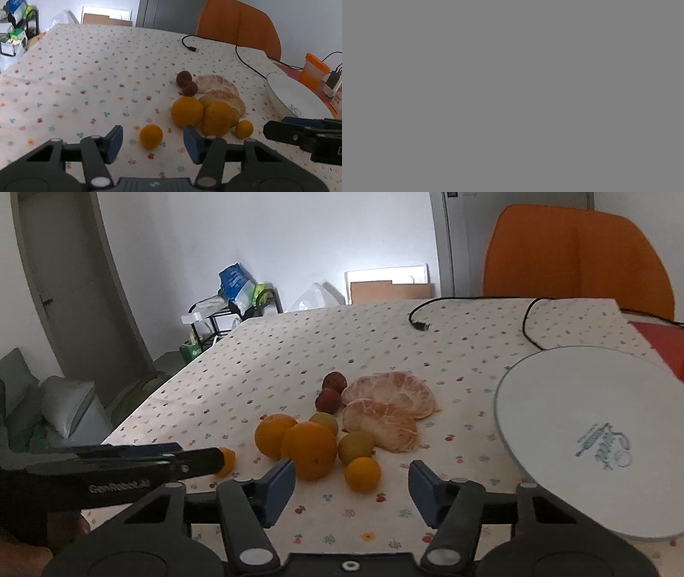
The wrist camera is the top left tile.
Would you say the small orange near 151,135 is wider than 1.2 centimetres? Yes
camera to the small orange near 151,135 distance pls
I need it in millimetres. The small orange near 151,135 sits 177 millimetres from the camera.
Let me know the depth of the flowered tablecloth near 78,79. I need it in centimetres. The camera sees the flowered tablecloth near 78,79 at a depth of 25.1 centimetres.
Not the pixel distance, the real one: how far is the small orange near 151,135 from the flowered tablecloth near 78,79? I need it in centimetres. The flowered tablecloth near 78,79 lies at a distance from the small orange near 151,135 of about 14.4 centimetres.
